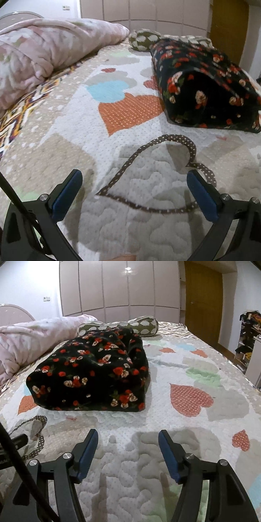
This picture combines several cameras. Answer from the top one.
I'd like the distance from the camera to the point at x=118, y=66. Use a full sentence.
The point at x=118, y=66 lies at roughly 34.0 cm from the camera.

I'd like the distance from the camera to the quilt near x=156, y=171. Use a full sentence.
The quilt near x=156, y=171 lies at roughly 12.8 cm from the camera.

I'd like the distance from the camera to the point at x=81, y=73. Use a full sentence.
The point at x=81, y=73 lies at roughly 32.8 cm from the camera.

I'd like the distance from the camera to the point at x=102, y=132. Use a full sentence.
The point at x=102, y=132 lies at roughly 17.0 cm from the camera.

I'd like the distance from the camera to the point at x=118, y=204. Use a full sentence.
The point at x=118, y=204 lies at roughly 10.3 cm from the camera.

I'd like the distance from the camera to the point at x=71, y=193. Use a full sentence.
The point at x=71, y=193 lies at roughly 8.4 cm from the camera.

